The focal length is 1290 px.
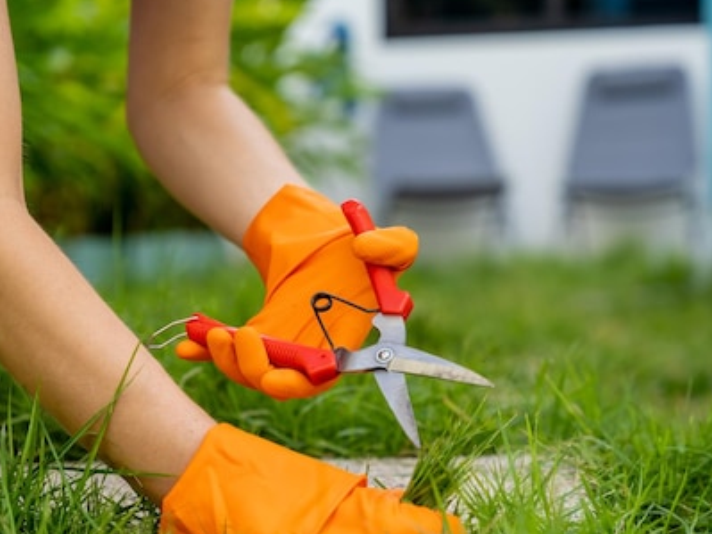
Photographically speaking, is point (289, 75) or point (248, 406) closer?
point (248, 406)

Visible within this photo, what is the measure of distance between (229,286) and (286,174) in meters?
1.28

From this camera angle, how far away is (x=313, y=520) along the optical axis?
1.01 meters

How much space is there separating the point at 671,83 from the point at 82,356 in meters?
5.42

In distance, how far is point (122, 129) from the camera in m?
3.47

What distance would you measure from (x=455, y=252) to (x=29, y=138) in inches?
116

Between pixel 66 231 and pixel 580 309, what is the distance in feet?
5.22

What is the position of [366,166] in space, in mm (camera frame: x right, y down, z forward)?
(49, -461, 5979)

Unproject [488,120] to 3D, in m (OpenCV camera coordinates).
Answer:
(0.64, -0.71, 6.32)

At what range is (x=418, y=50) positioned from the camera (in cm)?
639

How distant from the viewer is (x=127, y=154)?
3.45m

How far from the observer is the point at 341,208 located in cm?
125

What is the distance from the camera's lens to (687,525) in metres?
1.24

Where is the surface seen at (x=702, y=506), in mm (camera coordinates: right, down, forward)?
(348, 241, 1313)

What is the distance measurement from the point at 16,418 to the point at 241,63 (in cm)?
274

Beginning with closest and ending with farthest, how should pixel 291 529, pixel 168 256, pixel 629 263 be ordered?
pixel 291 529 < pixel 168 256 < pixel 629 263

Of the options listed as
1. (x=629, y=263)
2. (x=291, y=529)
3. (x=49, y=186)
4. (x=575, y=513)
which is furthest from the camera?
(x=629, y=263)

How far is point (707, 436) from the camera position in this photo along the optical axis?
1403mm

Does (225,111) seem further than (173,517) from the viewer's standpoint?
Yes

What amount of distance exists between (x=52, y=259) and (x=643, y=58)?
5616mm

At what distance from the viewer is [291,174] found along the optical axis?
4.58 ft

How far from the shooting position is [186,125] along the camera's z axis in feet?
4.67
